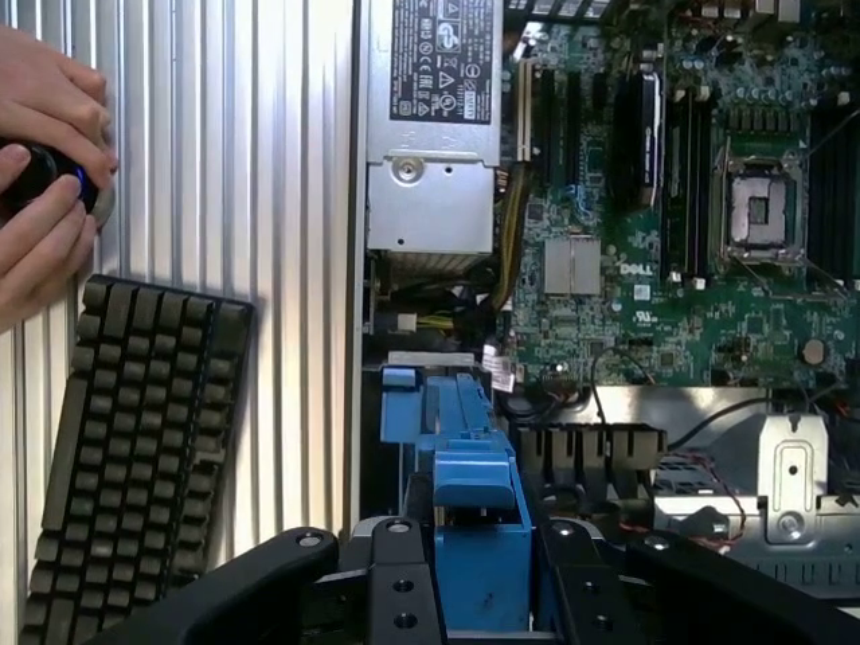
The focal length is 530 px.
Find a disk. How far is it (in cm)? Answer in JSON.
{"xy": [479, 516], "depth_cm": 12.5}
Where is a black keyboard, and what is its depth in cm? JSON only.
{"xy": [136, 457], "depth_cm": 39.2}
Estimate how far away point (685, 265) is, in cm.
39.6
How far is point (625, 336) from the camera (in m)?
0.42
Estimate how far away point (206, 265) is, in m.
0.42
